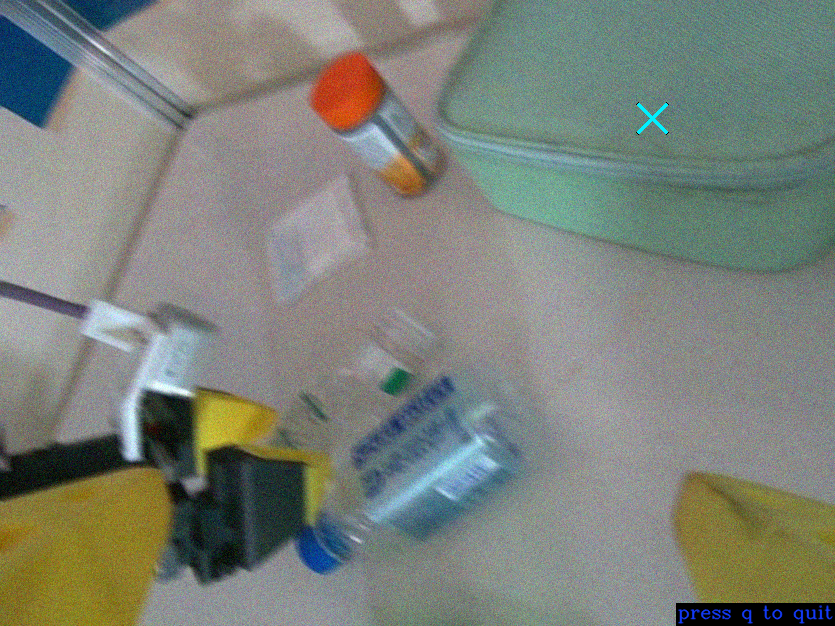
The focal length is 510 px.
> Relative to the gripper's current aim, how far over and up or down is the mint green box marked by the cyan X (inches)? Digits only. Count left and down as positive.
-4, -2
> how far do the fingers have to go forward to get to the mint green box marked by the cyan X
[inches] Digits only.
7
